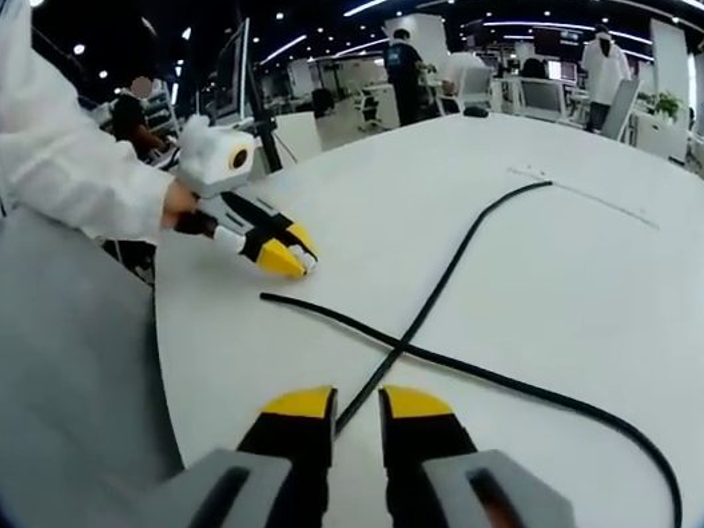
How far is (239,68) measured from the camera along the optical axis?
473 mm

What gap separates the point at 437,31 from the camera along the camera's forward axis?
4236 millimetres

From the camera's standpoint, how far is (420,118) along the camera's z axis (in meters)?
3.272

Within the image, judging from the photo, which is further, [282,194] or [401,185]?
[282,194]

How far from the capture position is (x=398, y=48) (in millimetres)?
2649

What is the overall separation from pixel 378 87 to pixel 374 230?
4.286 m

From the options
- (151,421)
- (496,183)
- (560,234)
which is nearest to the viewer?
(151,421)

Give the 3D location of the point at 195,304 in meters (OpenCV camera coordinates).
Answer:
(-0.181, 0.046, 0.289)

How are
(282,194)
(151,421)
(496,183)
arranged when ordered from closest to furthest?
(151,421), (496,183), (282,194)

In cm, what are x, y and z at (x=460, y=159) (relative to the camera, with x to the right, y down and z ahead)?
(20.7, -20.1, 48.8)

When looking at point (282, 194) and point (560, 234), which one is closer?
point (560, 234)

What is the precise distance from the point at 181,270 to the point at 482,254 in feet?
1.300

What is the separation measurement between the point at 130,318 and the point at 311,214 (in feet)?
0.967

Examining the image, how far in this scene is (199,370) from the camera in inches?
8.26

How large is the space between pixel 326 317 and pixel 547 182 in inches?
15.32

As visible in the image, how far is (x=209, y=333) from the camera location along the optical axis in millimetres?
246

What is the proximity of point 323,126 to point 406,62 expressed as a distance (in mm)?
2601

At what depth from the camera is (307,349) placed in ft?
0.695

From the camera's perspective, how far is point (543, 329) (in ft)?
0.569

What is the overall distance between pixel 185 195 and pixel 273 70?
6.258m

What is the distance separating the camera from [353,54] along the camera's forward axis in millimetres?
4777

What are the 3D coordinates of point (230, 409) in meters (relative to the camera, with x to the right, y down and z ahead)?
(-0.091, 0.108, 0.176)

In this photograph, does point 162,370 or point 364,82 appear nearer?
point 162,370
